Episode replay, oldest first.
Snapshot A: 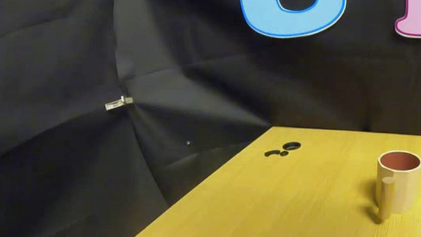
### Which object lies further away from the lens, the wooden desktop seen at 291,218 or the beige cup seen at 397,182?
the wooden desktop

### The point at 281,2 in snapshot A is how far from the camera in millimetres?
approximately 581 millimetres

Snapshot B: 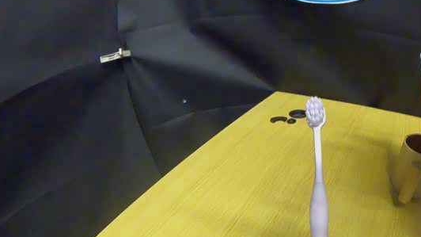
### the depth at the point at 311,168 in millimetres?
approximately 433 millimetres

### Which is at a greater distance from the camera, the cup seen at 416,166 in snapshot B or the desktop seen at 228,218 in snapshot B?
the desktop

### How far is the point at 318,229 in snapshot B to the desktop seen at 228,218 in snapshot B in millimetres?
approximately 267 millimetres

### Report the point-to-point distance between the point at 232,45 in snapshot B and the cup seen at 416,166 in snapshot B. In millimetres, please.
approximately 618 millimetres

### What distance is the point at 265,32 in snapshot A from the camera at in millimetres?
approximately 643 millimetres

